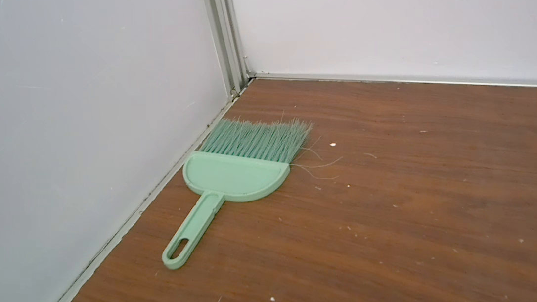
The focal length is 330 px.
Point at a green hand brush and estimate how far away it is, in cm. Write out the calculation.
Location: (239, 166)
Edges: (162, 256), (276, 122)
Span in pixels = sqrt((276 - 162)**2 + (256 - 122)**2) = 176 px
Actual span ~ 18.9 cm
Depth = focal length * actual span / span in pixels = 330 * 18.9 / 176 = 35.4 cm
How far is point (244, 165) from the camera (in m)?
0.36
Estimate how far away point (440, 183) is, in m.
0.30
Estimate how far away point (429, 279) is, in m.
0.23
